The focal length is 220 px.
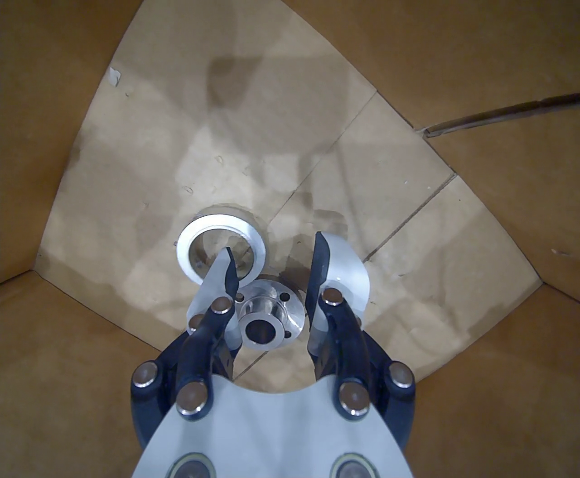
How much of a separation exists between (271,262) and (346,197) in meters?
0.064

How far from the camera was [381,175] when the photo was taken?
123mm

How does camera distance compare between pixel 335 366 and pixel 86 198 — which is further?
pixel 86 198

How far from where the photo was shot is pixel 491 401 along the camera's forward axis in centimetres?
12.6

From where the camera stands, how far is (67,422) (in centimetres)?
11.2

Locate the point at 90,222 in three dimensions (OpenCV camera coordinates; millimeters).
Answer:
(-124, -14, 143)

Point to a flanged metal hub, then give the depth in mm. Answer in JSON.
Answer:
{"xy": [264, 323], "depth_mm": 141}

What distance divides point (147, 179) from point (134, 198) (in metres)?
0.015

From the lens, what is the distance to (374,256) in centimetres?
14.1

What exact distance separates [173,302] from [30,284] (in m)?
0.101

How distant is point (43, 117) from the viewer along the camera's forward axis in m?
0.094

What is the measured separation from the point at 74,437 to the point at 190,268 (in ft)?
0.350

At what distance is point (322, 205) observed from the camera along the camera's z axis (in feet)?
0.432

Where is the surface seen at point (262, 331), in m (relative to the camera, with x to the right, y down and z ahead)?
(-0.010, 0.058, 0.143)

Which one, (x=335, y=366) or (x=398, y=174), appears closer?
(x=335, y=366)

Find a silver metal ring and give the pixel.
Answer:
[258, 249]

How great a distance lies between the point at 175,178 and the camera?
13.1 centimetres

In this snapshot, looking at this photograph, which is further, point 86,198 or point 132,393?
point 86,198

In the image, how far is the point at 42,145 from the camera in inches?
4.08
